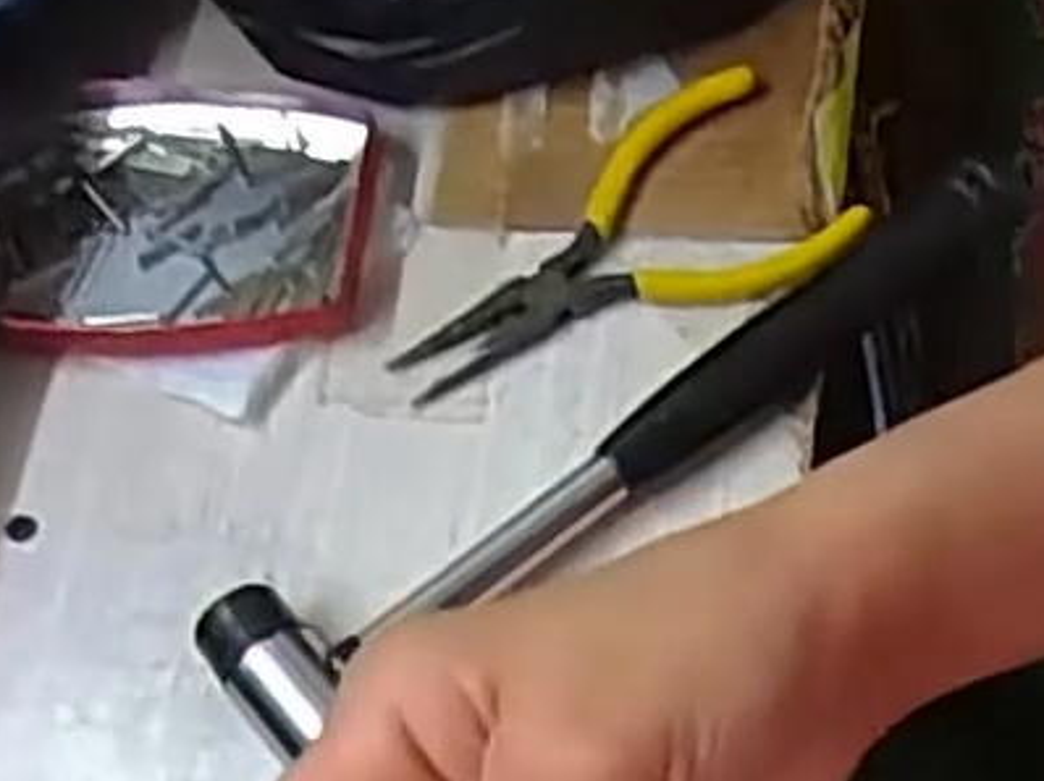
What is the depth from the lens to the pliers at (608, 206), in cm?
42.4
